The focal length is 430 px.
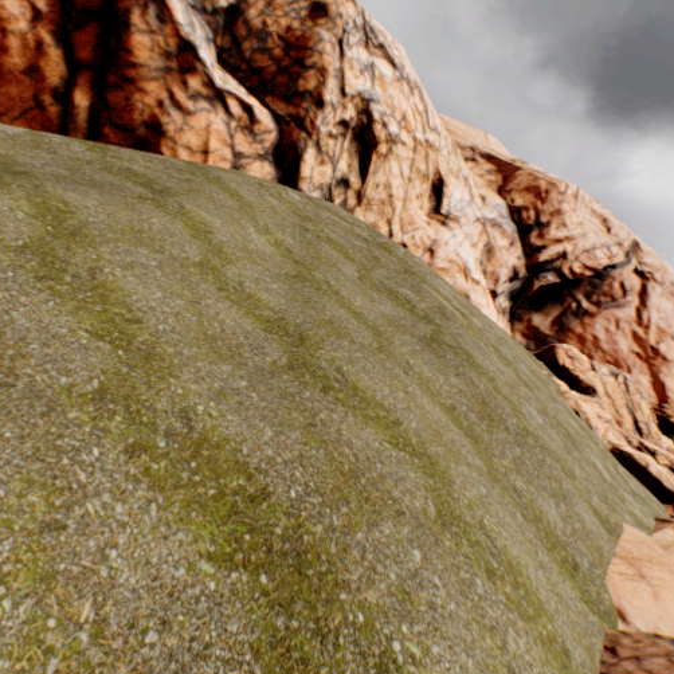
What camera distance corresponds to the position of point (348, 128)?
21.1 m

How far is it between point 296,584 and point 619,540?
9576 millimetres

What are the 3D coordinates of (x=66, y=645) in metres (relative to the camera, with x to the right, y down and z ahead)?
(-1.70, 1.92, 2.87)

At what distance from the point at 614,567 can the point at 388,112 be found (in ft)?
71.2

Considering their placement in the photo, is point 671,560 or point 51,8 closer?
point 671,560

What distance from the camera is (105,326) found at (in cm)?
554

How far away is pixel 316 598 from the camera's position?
3807 millimetres

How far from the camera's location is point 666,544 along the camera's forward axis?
1094 cm

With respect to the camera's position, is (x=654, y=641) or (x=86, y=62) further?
(x=86, y=62)

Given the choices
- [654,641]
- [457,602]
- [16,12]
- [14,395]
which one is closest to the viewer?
[14,395]

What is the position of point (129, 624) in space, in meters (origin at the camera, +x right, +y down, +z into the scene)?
(-1.43, 1.97, 3.13)

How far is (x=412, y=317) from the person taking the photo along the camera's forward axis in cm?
1292

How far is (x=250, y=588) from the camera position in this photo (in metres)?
3.69

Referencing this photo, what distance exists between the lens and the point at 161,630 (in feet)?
10.5

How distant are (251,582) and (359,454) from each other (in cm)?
225

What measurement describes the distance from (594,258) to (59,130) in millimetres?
38180

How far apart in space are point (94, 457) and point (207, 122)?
58.3 ft

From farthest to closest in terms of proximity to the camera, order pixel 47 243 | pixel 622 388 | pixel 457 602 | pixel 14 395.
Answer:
pixel 622 388
pixel 47 243
pixel 457 602
pixel 14 395

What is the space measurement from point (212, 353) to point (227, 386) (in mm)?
749

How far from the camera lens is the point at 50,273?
19.4 feet

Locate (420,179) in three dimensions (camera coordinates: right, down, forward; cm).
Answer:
(519, -981, 2583)

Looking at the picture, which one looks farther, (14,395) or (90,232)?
(90,232)

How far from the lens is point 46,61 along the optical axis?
16.8 m
